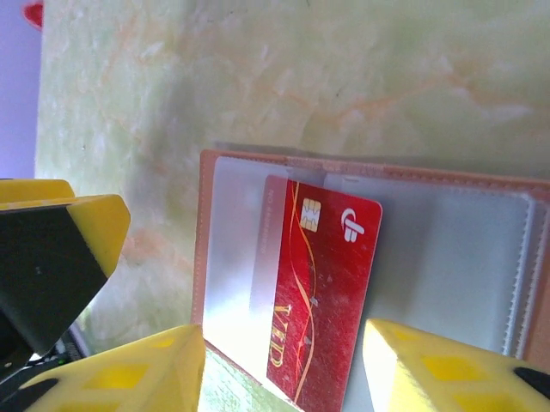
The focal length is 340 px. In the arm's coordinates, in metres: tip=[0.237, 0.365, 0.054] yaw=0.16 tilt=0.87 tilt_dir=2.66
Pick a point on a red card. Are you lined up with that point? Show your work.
Red card: pixel (322, 293)
Where the gripper would land if lowered straight down: (349, 312)
Gap right in the picture ~ -0.011 m
Gap up in the picture ~ 0.005 m
Picture right, in the arm's axes = (cos(yaw), sin(yaw)) = (cos(0.16), sin(0.16)) = (0.987, 0.159)
Picture up, in the arm's axes = (-sin(yaw), cos(yaw)) = (-0.159, 0.987)
Move = gap right * picture right + gap up * picture up = -0.011 * (0.987, 0.159) + 0.005 * (-0.159, 0.987) = (-0.012, 0.003) m
New position = tip + move = (0.237, 0.365) + (-0.012, 0.003) = (0.225, 0.368) m
Length of the move = sqrt((-0.012)**2 + 0.003**2) = 0.012 m
Lined up (within 0.02 m)? 0.012 < 0.02, so yes
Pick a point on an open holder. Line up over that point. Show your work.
Open holder: pixel (455, 258)
Where the gripper would land if lowered straight down: (349, 312)
Gap right in the picture ~ 0.034 m
Gap up in the picture ~ 0.020 m
Picture right, in the arm's axes = (cos(yaw), sin(yaw)) = (cos(0.16), sin(0.16)) = (0.987, 0.159)
Picture up, in the arm's axes = (-sin(yaw), cos(yaw)) = (-0.159, 0.987)
Move = gap right * picture right + gap up * picture up = 0.034 * (0.987, 0.159) + 0.020 * (-0.159, 0.987) = (0.030, 0.025) m
New position = tip + move = (0.237, 0.365) + (0.030, 0.025) = (0.267, 0.390) m
Length of the move = sqrt(0.030**2 + 0.025**2) = 0.039 m
Lined up already (within 0.02 m)? 0.039 >= 0.02, so no
